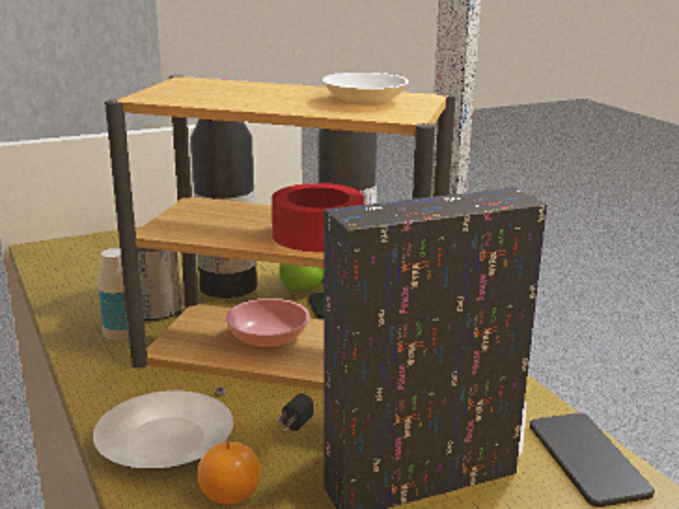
depth of the bowl at (364, 81)
Give it in cm. Roughly is fine.
Answer:
99 cm
Distance from camera to the spot at pixel (249, 105) minus distance to the box at (426, 343): what is it? Give it in cm. Roughly is fine.
Answer:
18 cm
how far is the box at (426, 343) from the bowl at (364, 81) in real life
Give it in cm. Roughly is fine.
Answer:
38 cm
Which is more close to camera, the spot at pixel (135, 302) or the spot at pixel (237, 159)?
Answer:
the spot at pixel (135, 302)
I'm trying to figure out if the spot at pixel (265, 345) or the spot at pixel (232, 474) is closer to the camera. Which?
Answer:
the spot at pixel (232, 474)
